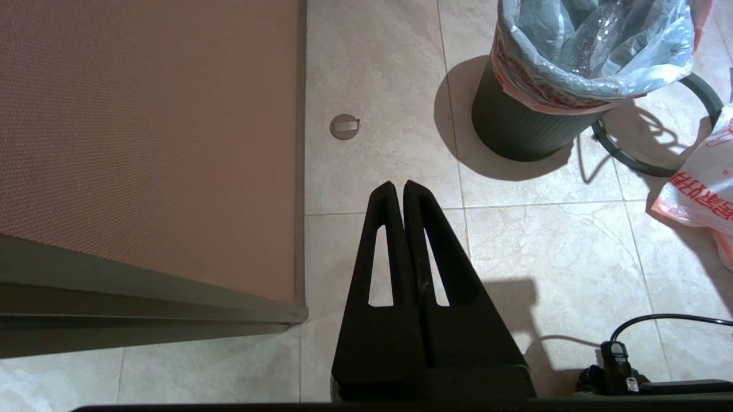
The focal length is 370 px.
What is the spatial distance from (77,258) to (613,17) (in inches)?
27.81

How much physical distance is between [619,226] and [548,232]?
0.452 feet

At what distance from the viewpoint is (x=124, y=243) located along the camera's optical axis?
187 millimetres

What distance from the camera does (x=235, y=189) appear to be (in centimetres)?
34.7

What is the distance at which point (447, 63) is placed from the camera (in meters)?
0.834

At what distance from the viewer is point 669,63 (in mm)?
466

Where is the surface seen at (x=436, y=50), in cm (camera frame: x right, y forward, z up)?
(16.1, 84.6, 36.5)

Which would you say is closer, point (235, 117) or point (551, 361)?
point (235, 117)

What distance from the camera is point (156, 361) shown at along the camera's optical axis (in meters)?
0.631

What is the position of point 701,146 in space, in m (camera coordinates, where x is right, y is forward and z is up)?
(0.614, 0.676, 0.119)

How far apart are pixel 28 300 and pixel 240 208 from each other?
0.229 m

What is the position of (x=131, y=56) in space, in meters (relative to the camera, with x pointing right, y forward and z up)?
(-0.125, 0.198, 0.083)

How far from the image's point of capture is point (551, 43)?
60.1 centimetres

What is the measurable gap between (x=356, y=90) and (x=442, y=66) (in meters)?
0.203

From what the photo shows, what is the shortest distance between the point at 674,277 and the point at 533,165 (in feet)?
1.029

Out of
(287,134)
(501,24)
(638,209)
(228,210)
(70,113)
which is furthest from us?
(638,209)

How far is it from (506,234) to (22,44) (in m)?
0.684

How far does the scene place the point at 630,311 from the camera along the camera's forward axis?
2.118ft

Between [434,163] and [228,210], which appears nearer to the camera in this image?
[228,210]

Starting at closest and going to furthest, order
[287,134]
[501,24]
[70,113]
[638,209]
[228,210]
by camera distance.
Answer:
[70,113], [228,210], [501,24], [287,134], [638,209]

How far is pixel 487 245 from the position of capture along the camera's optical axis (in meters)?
0.685

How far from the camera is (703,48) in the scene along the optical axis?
0.843 meters

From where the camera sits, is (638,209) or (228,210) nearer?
(228,210)
